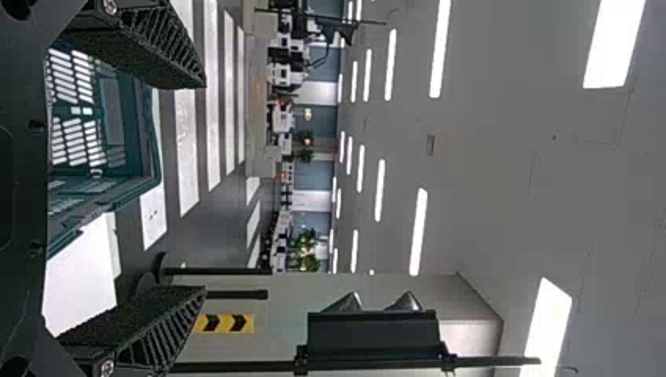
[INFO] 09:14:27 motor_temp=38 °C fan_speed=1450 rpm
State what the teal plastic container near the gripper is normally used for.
It is normally used for holding and carrying items.
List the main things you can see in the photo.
There are black gripper fingers, a teal crate, ceiling lights, a black object on a pole, a yellow and black arrow sign, desks and green plants.
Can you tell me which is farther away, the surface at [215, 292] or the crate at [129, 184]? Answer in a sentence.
The surface at [215, 292] is the farther one.
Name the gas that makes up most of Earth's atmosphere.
Nitrogen
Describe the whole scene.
The photo is turned on its side and shows a large indoor space with a grey ceiling and rows of bright lights. Dark gripper parts with textured black pads sit along the left edge, next to a teal plastic crate. Desks and plants are visible in the background, and a black object on a pole stands in front of a pale panel at the bottom.
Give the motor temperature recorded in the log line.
38 °C
